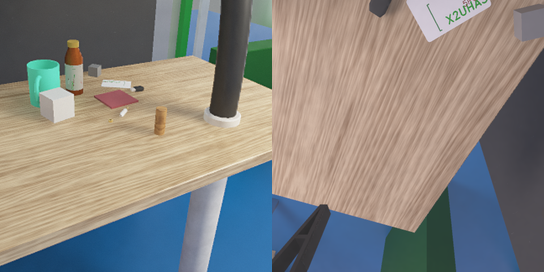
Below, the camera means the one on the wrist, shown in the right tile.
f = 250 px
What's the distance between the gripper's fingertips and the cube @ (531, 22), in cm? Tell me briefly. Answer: Measured at the fingertips, my distance to the cube @ (531, 22) is 25.0cm.
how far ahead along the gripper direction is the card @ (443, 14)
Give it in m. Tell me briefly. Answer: Depth-wise, along the approach, the card @ (443, 14) lies in front of the fingers by 0.249m.
